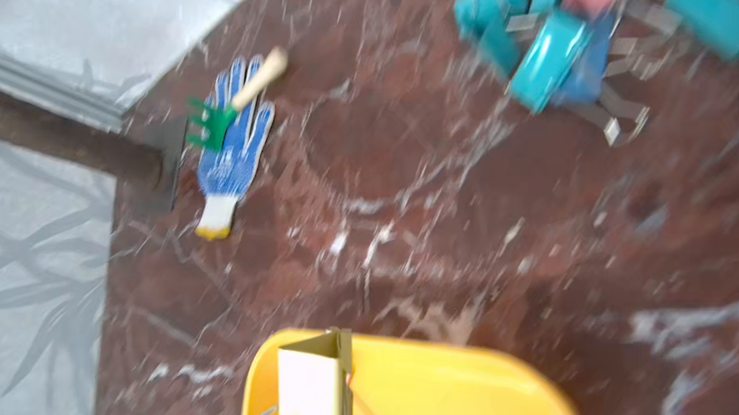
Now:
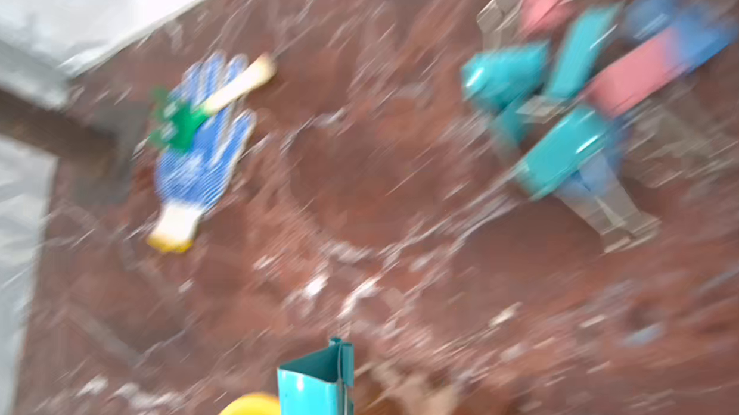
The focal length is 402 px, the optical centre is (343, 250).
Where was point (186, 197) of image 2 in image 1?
[223, 189]
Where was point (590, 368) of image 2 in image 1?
[605, 264]
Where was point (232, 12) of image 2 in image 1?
[250, 20]
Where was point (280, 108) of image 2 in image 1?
[296, 92]
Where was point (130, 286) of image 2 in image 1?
[183, 278]
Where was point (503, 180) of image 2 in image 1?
[502, 103]
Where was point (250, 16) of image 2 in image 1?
[264, 19]
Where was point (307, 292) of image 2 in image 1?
[332, 249]
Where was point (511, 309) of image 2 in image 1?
[517, 226]
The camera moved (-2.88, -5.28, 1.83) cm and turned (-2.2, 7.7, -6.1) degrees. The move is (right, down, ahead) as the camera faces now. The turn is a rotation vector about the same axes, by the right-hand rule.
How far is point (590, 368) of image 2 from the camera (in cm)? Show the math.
In image 1: (605, 264)
Lens distortion: small, but non-square pixels can throw off triangulation
Estimated depth ≈ 24.1 cm
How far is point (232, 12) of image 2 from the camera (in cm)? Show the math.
In image 1: (250, 20)
Lens distortion: small, but non-square pixels can throw off triangulation
Estimated depth ≈ 49.2 cm
